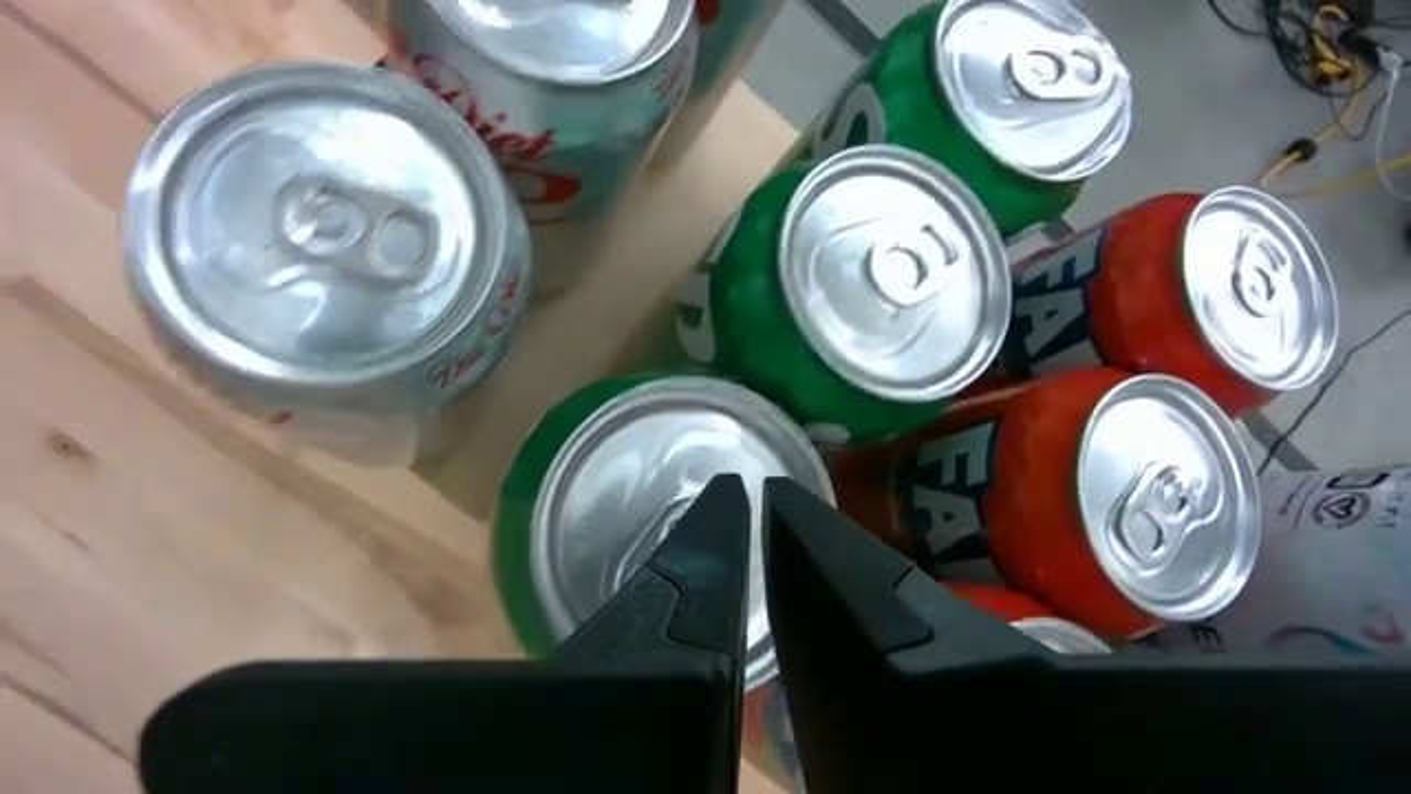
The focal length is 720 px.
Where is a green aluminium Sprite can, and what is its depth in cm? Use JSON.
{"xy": [845, 290], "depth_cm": 14.2}
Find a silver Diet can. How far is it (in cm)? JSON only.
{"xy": [1326, 598], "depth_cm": 15.3}
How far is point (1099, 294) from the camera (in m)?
0.191
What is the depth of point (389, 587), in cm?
34.7
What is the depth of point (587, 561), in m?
0.117
